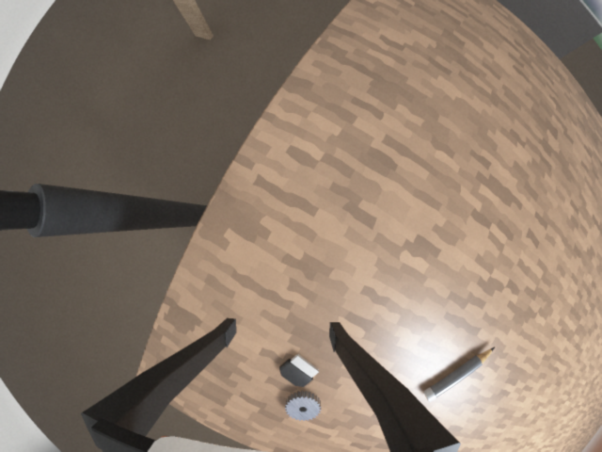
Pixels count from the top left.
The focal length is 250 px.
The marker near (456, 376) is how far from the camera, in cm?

24.2 cm

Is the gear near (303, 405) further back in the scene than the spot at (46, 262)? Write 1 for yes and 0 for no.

0

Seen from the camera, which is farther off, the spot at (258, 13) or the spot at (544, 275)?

the spot at (258, 13)

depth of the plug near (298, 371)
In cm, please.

25.1 cm

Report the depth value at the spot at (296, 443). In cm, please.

26.4 cm

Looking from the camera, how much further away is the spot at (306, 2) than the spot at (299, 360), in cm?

86.5 cm

